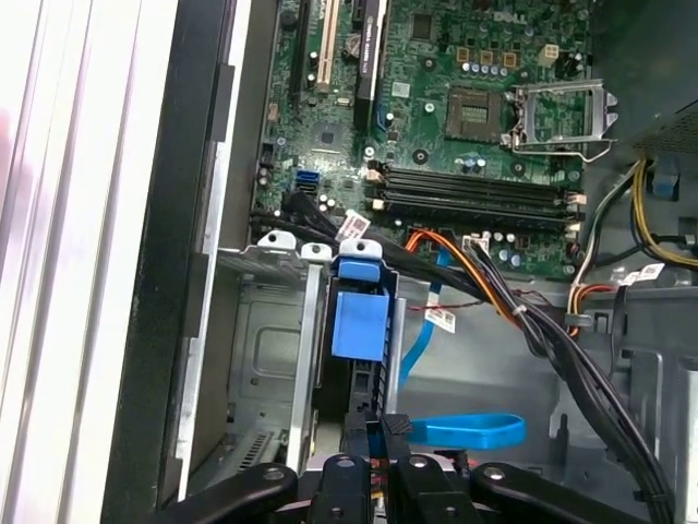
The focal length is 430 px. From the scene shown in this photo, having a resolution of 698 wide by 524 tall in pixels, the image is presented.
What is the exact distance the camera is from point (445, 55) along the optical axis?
0.334 m

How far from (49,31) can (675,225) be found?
20.77 inches

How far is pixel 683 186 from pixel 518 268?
0.507 ft

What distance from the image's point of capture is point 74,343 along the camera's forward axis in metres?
0.325

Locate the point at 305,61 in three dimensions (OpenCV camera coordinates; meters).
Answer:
(-0.031, -0.157, 0.327)

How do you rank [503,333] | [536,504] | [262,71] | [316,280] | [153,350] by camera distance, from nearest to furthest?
1. [536,504]
2. [153,350]
3. [316,280]
4. [262,71]
5. [503,333]

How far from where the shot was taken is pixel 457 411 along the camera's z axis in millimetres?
327

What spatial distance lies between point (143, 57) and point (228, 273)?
0.208 m

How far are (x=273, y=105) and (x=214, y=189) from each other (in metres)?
0.182

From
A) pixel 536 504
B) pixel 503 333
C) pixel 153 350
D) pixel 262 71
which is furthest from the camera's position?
pixel 503 333

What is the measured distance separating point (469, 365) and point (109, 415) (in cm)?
27.4

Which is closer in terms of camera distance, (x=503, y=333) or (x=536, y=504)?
(x=536, y=504)

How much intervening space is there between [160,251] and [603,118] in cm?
30.7

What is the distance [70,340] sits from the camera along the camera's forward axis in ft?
1.066

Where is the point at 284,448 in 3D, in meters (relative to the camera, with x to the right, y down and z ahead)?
(-0.041, 0.117, 0.282)

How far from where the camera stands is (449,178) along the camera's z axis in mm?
317

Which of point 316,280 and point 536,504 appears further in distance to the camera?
point 316,280

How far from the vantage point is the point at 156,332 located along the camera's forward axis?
0.156 m

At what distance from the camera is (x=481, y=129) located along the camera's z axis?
32.7 centimetres

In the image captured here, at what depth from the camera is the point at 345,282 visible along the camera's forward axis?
0.179 meters

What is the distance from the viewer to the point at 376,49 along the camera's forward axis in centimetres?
26.0

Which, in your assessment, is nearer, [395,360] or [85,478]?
[395,360]

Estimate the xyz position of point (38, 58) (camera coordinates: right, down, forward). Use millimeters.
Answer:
(-251, -171, 348)
